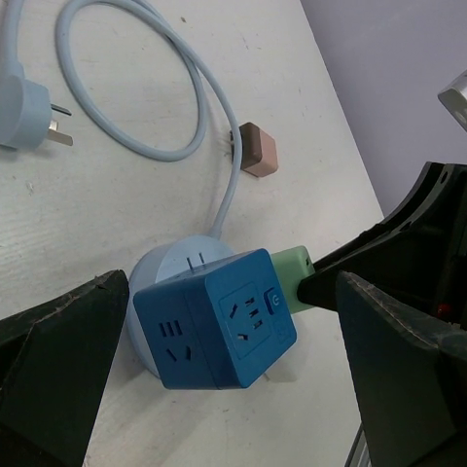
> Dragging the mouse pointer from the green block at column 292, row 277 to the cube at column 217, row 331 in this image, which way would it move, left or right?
left
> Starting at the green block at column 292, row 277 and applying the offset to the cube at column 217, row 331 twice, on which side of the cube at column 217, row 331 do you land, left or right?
left
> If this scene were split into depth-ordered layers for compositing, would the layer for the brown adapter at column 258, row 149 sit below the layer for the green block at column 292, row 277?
yes
